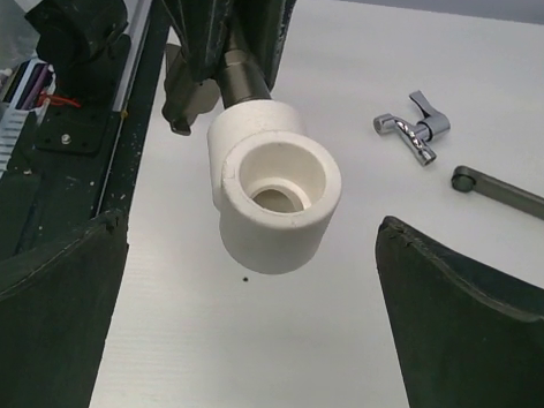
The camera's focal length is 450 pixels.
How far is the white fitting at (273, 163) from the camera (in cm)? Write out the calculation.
True size ≈ 5.7 cm
Edge pixels: (268, 100), (284, 272)
Size in the image = √((284 - 268)² + (272 - 100)²) = 173 px
Depth = focal length × true size / size in the image = 450 × 5.7 / 173 = 14.8 cm
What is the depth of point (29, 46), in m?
0.580
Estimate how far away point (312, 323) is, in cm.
41.6
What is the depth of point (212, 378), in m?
0.380
